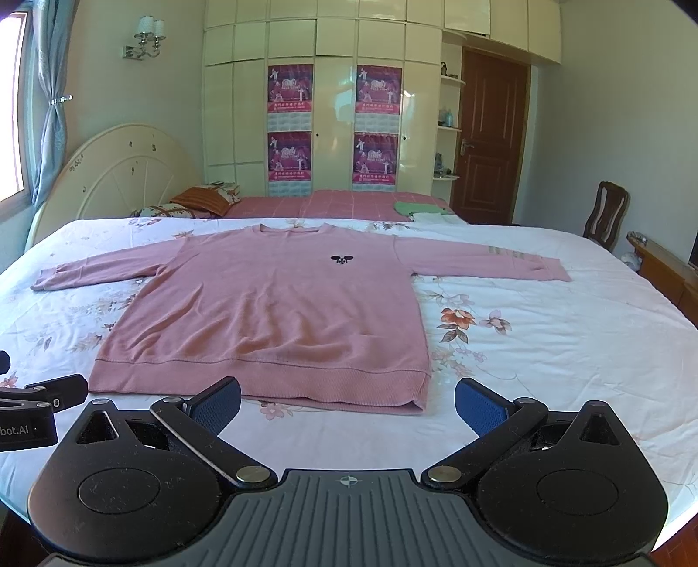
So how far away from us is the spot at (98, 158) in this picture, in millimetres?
1137 millimetres
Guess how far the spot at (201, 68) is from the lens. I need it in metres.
2.043 metres
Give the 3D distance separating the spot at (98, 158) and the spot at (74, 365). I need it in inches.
55.7 inches
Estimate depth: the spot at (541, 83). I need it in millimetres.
2433 millimetres
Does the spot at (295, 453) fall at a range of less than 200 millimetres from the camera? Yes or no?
no
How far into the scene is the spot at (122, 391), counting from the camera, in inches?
12.1 inches
